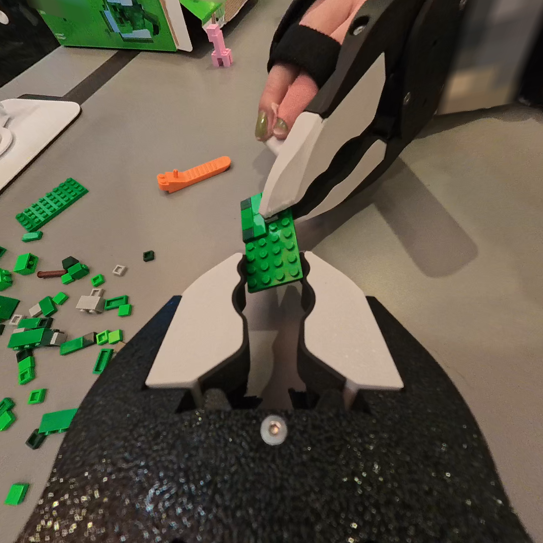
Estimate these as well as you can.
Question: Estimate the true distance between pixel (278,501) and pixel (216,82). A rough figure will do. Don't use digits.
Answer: Forty centimetres.

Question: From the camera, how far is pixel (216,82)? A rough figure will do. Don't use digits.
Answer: Thirty-one centimetres.

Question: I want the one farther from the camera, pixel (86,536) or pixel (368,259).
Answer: Pixel (368,259).

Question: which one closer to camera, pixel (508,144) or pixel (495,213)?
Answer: Pixel (495,213).

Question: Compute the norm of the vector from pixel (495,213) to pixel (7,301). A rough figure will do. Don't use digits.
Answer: Thirty-eight centimetres.

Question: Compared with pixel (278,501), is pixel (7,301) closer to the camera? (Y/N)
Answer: N.

